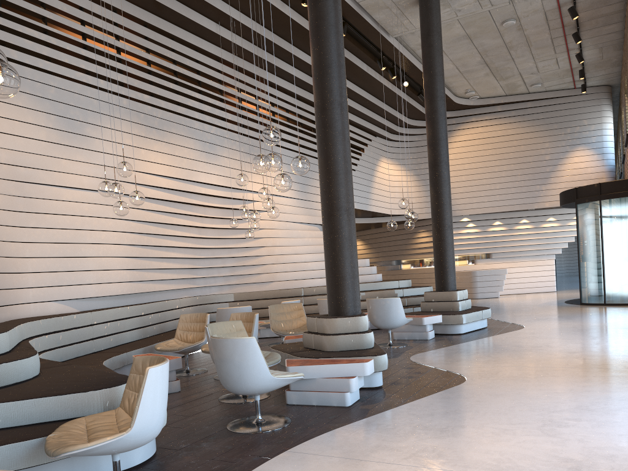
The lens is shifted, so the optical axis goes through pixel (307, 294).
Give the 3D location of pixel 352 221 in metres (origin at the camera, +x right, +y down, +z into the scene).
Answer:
(0.49, -0.80, 5.99)

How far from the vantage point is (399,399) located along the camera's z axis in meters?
4.97

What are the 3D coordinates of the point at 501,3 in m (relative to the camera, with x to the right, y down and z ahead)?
(3.65, -5.46, 10.17)

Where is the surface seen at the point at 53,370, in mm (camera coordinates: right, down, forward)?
(-2108, 630, 4476)

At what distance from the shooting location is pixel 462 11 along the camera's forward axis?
10.4 metres

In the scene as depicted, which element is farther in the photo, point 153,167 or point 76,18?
point 153,167

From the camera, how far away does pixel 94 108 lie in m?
7.36

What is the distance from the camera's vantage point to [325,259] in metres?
6.05

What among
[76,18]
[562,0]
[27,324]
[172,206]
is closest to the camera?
[27,324]

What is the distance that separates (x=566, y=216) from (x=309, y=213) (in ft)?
31.8

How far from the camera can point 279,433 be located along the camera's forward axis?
415 cm

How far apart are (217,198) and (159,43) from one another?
2.67 metres

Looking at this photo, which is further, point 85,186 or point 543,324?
point 543,324

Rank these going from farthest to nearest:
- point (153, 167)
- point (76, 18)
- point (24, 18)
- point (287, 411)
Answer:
point (153, 167) → point (76, 18) → point (24, 18) → point (287, 411)

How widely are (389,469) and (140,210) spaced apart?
6.19 m

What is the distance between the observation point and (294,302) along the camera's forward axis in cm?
920

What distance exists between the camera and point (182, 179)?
8.97 m

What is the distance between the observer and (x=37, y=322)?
581 cm

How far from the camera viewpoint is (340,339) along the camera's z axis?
5.74 meters

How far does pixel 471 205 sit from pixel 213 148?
10.3m

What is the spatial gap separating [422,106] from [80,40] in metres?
11.2

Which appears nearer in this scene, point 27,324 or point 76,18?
point 27,324

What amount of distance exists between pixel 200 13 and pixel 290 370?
22.3 ft
